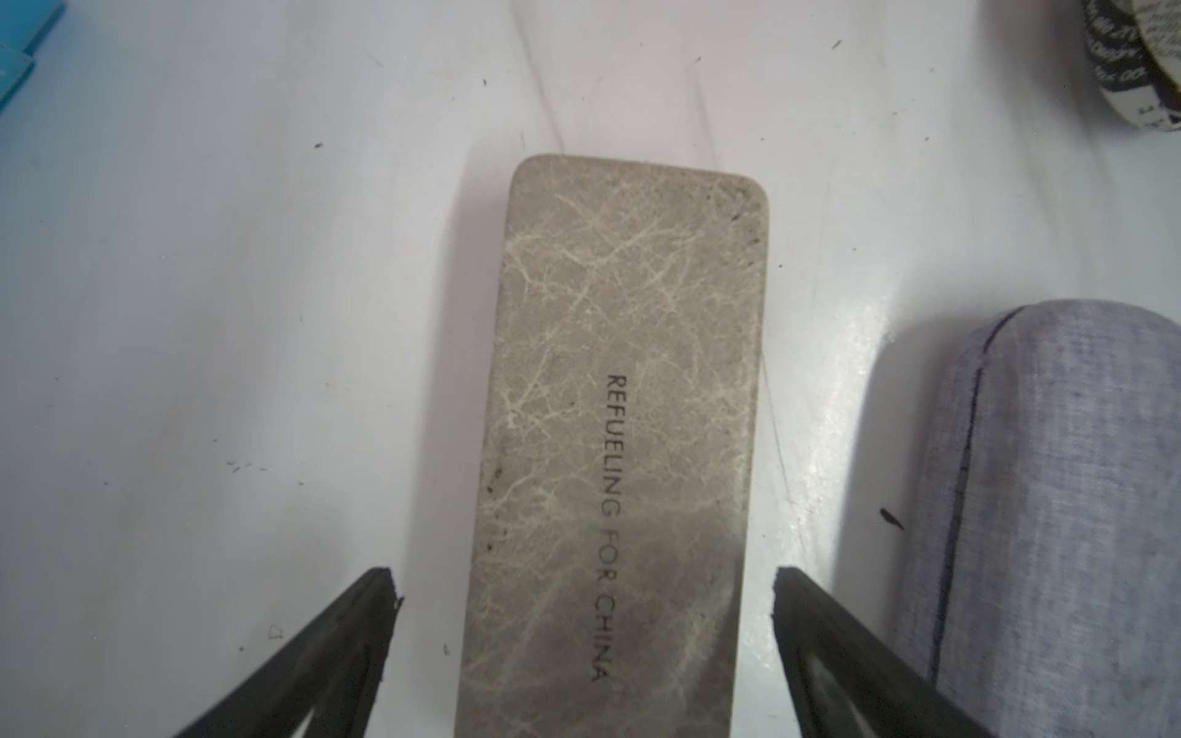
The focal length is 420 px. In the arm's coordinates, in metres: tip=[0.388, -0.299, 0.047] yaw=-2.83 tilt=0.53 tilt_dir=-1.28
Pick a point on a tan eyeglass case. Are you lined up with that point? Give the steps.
Tan eyeglass case: pixel (619, 414)
Going straight down, the gripper lands at: (585, 590)
Gap right in the picture: about 0.009 m
Gap up in the picture: about 0.038 m
Picture right, in the arm's axes = (cos(yaw), sin(yaw)) = (cos(-2.83), sin(-2.83)) = (-0.952, -0.307)
Picture up, in the arm's axes = (-sin(yaw), cos(yaw)) = (0.307, -0.952)
Move = gap right * picture right + gap up * picture up = 0.009 * (-0.952, -0.307) + 0.038 * (0.307, -0.952) = (0.003, -0.039) m
New position = tip + move = (0.388, -0.299) + (0.003, -0.039) = (0.391, -0.338) m
Length of the move = sqrt(0.003^2 + (-0.039)^2) = 0.039 m
Lined up (within 0.02 m)? 0.039 >= 0.02, so no
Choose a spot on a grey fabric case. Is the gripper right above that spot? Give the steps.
Grey fabric case: pixel (1054, 511)
Going straight down, the gripper lands at: (585, 590)
Gap right in the picture: about 0.114 m
Gap up in the picture: about 0.016 m
Picture right, in the arm's axes = (cos(yaw), sin(yaw)) = (cos(-2.83), sin(-2.83)) = (-0.952, -0.307)
Picture up, in the arm's axes = (-sin(yaw), cos(yaw)) = (0.307, -0.952)
Move = gap right * picture right + gap up * picture up = 0.114 * (-0.952, -0.307) + 0.016 * (0.307, -0.952) = (-0.104, -0.050) m
New position = tip + move = (0.388, -0.299) + (-0.104, -0.050) = (0.284, -0.349) m
Length of the move = sqrt((-0.104)^2 + (-0.050)^2) = 0.115 m
Lined up (within 0.02 m)? 0.115 >= 0.02, so no
